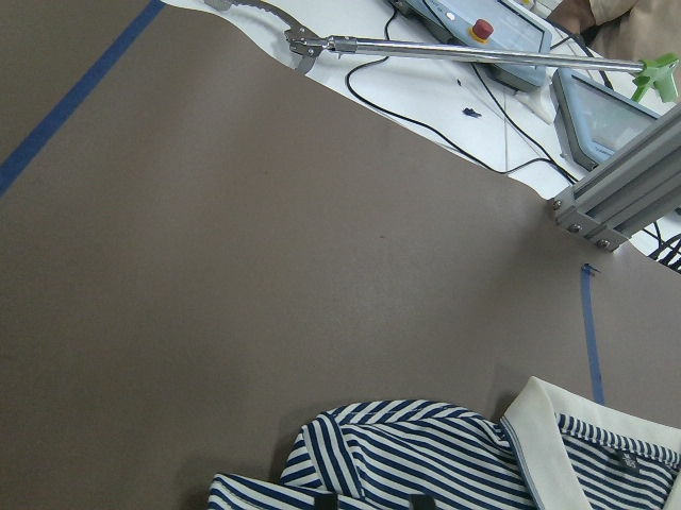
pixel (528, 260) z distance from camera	399 mm.
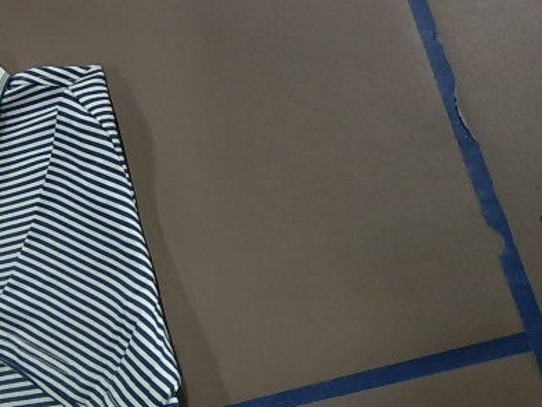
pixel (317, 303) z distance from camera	376 mm.
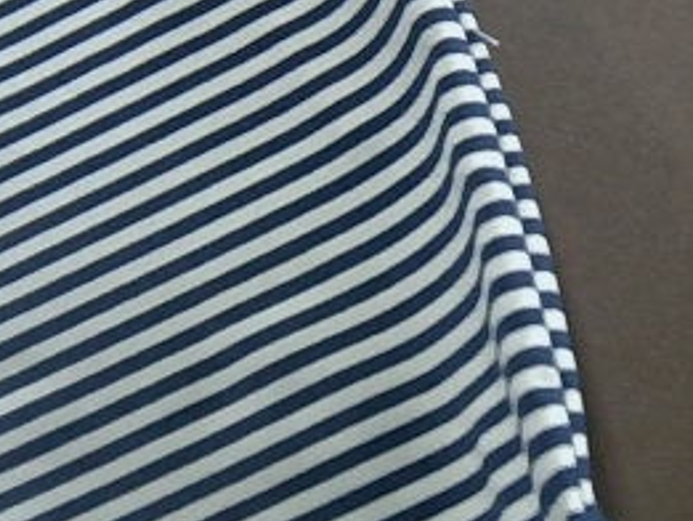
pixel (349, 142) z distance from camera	218 mm.
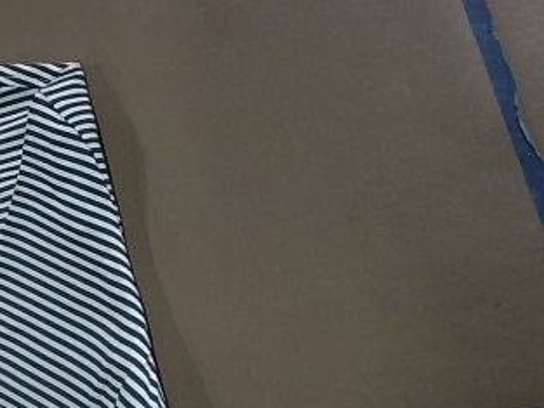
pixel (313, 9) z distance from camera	427 mm.
